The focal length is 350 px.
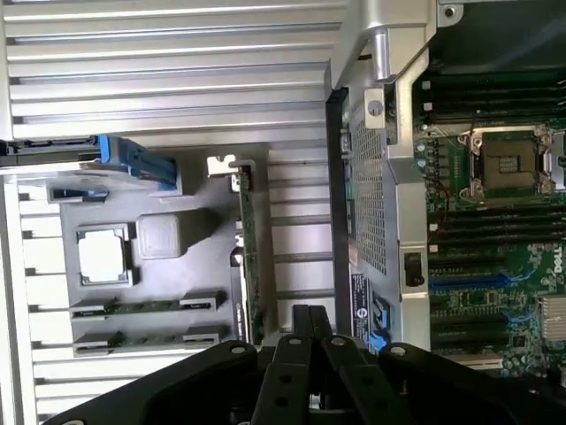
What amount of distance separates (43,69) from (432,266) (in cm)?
45.3

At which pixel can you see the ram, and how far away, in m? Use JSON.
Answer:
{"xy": [145, 307], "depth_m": 0.356}

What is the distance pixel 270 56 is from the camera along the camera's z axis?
0.362 metres

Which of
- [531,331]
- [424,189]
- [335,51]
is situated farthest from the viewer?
[531,331]

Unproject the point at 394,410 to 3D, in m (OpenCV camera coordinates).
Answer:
(0.023, 0.040, 0.072)

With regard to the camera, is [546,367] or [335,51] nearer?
[335,51]

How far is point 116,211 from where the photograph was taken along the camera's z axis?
0.358m

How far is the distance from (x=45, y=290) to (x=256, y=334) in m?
0.240

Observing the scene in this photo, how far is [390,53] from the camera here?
20.0 centimetres

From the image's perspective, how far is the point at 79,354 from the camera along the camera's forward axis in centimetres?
34.2

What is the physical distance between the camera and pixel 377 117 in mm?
212

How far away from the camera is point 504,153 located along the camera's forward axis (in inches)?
13.66

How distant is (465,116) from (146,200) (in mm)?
334

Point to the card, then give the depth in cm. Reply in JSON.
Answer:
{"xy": [247, 266], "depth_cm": 28.8}

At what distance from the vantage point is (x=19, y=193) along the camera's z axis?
365mm

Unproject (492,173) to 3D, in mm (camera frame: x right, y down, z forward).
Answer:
(211, -43, 347)

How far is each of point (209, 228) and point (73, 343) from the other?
175mm

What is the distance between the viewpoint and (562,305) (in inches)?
13.87

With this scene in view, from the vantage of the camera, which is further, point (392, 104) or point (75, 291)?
point (75, 291)
